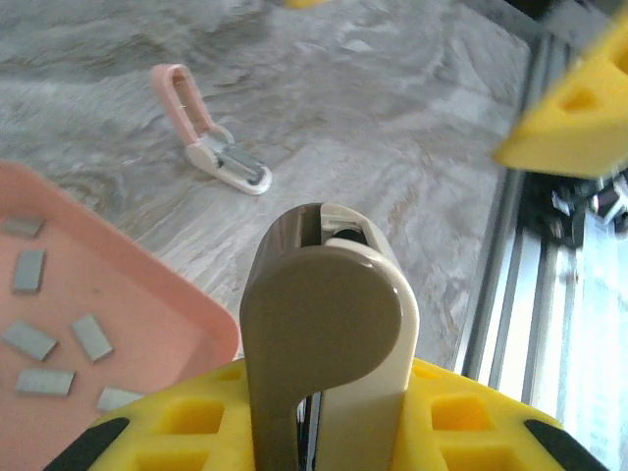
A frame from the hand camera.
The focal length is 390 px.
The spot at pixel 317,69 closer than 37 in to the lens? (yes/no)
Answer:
yes
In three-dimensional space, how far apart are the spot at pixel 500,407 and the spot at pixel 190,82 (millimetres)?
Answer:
about 268 mm
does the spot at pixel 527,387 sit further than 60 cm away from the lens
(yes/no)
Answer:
no
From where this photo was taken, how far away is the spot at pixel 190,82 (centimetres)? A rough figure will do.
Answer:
about 26 cm
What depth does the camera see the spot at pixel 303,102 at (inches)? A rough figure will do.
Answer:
about 15 in
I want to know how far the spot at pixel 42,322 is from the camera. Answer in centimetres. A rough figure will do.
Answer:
about 22 cm
